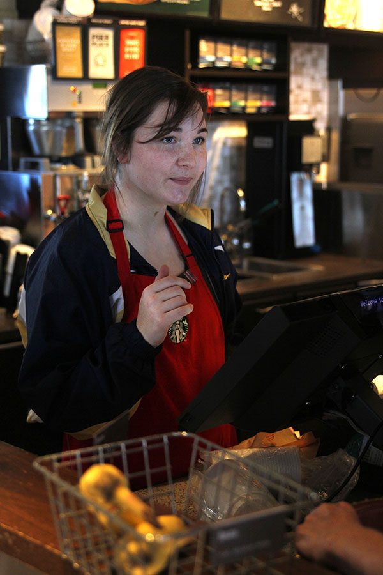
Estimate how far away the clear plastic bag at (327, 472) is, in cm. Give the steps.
Endpoints: (301, 475), (359, 475)
True size: about 11.1 cm
Size in the image = 359 - 301 = 58 px
Focal length: about 820 px
Distance from the camera = focal length * true size / size in the image = 820 * 11.1 / 58 = 156.9 cm
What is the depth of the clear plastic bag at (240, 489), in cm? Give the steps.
Endpoints: (200, 516), (273, 497)
True size: about 12.2 cm
Size in the image = sqrt((273 - 200)^2 + (516 - 497)^2) = 75 px
Distance from the camera = focal length * true size / size in the image = 820 * 12.2 / 75 = 133.4 cm
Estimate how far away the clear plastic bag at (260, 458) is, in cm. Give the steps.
Endpoints: (212, 452), (301, 472)
True size: about 16.9 cm
Size in the image = sqrt((301 - 212)^2 + (472 - 452)^2) = 91 px
Distance from the camera = focal length * true size / size in the image = 820 * 16.9 / 91 = 152.3 cm
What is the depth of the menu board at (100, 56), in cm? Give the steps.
Endpoints: (101, 27), (101, 80)
True size: about 23.4 cm
Size in the image = 80 - 27 = 53 px
Distance from the camera = focal length * true size / size in the image = 820 * 23.4 / 53 = 362.0 cm
